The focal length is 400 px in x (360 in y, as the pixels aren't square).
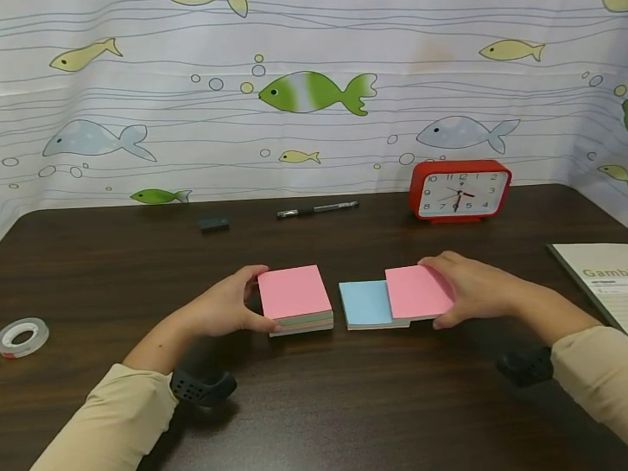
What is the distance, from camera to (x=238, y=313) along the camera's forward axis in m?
0.412

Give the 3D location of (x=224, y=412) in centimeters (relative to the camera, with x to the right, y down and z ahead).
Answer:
(-8.8, 19.3, 40.0)

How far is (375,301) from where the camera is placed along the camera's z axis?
1.658 ft

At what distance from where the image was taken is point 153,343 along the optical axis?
1.202ft

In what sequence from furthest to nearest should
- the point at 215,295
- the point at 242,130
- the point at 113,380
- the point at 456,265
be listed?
the point at 242,130
the point at 456,265
the point at 215,295
the point at 113,380

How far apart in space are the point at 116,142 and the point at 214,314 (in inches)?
14.44

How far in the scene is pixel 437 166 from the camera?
0.632 metres

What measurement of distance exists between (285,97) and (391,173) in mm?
255

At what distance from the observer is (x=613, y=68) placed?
2.090ft

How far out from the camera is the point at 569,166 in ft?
2.493

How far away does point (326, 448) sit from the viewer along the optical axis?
379 millimetres

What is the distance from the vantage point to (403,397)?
0.421m

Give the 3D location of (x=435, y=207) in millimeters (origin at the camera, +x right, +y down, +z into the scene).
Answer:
(200, -51, 667)

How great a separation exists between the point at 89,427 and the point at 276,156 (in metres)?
0.481

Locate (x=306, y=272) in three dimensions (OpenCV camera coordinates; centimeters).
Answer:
(-0.9, 5.0, 49.9)

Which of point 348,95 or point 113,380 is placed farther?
point 348,95

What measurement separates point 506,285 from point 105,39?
0.574m

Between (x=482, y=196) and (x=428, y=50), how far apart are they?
0.891 ft

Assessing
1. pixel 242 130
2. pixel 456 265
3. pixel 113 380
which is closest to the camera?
pixel 113 380

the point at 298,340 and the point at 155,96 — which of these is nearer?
the point at 298,340

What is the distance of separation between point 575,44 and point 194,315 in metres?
0.672

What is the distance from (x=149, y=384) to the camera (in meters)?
0.335
